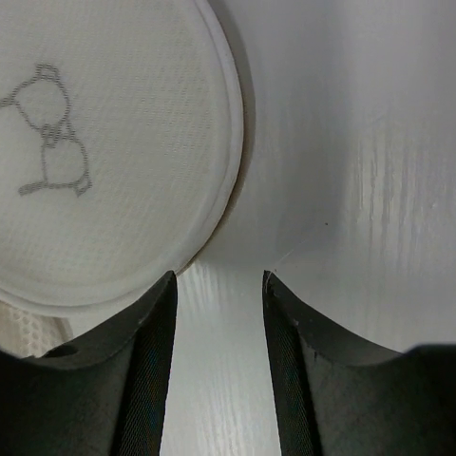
- the small black bra drawing upward z distance from camera: 0.163 meters
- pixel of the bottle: no bottle in this image
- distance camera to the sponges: not in the image
